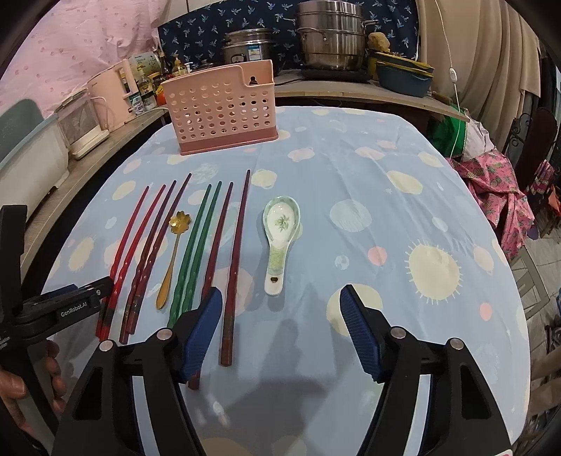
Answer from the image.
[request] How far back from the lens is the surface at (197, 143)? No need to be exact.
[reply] 34 centimetres.
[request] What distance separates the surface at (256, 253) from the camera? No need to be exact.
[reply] 20 centimetres.
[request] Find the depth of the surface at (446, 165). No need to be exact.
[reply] 29 centimetres.
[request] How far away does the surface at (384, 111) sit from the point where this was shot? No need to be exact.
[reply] 58 centimetres.
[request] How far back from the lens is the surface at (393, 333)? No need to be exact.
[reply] 7 centimetres.
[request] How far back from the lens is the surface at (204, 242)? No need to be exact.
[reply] 22 centimetres.
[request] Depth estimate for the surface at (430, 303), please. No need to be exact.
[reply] 15 centimetres.
